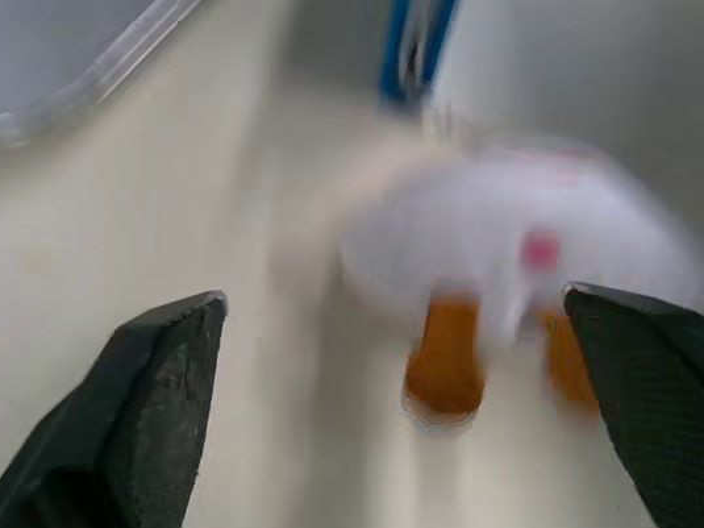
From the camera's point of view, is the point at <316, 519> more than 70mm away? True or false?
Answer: true
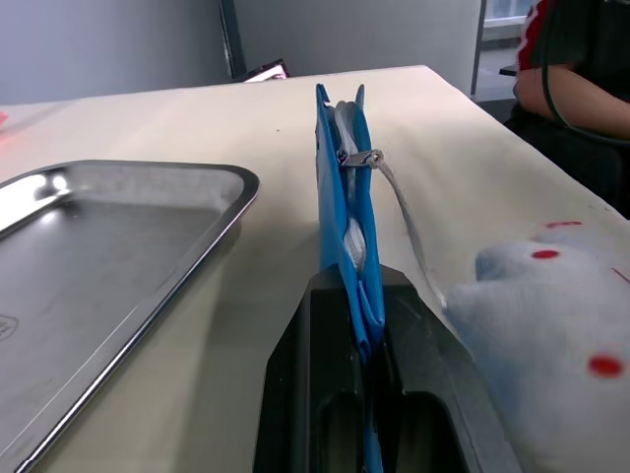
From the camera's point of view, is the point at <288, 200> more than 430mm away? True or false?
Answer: false
